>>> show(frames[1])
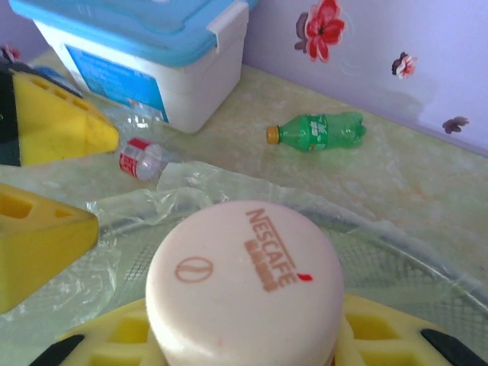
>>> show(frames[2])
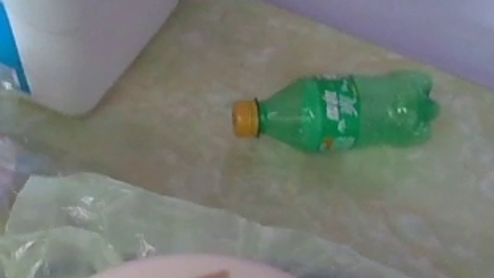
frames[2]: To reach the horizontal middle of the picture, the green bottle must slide left.
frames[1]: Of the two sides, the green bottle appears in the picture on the right.
